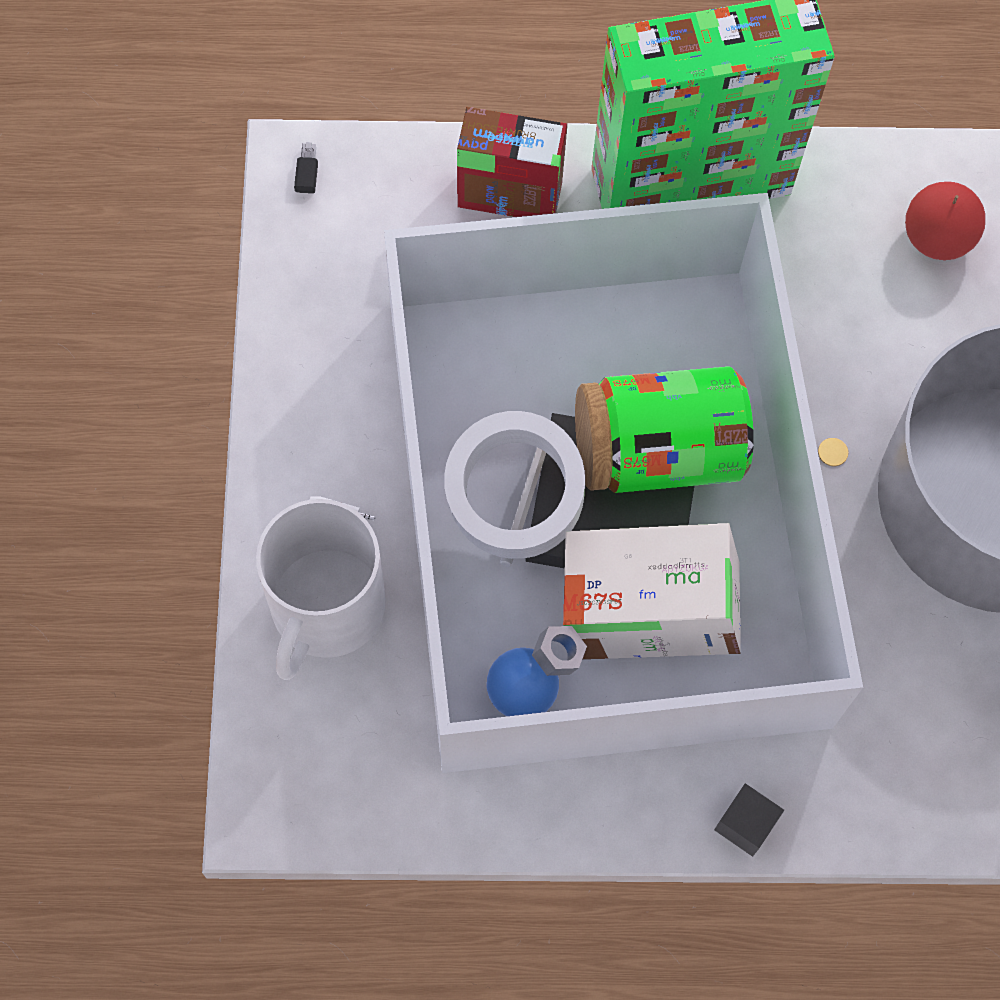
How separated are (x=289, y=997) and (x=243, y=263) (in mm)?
1013

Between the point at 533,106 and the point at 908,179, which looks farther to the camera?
the point at 533,106

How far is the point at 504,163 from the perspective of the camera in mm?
1517

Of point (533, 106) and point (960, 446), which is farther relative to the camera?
point (533, 106)

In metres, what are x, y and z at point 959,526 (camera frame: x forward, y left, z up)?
(1.498, -0.365, -0.021)

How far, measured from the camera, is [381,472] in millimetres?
1511

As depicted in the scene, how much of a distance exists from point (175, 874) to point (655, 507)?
1.044 m

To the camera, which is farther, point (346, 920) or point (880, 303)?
point (346, 920)

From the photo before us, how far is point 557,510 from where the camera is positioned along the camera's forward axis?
54.71 inches

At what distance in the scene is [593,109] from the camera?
8.715 feet

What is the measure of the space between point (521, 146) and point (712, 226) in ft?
0.544

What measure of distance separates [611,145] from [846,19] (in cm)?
134.9

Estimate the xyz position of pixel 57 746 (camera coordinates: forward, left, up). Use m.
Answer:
(2.320, 0.544, -0.303)

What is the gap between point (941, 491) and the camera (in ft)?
4.948

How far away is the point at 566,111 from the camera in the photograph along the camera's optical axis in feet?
8.709

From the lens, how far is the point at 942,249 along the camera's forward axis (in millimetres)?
1548

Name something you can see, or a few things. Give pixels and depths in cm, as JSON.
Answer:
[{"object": "box", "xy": [510, 163], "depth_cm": 151.5}, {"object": "mug", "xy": [320, 576], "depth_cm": 147.4}]

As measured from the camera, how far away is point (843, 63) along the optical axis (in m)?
2.690
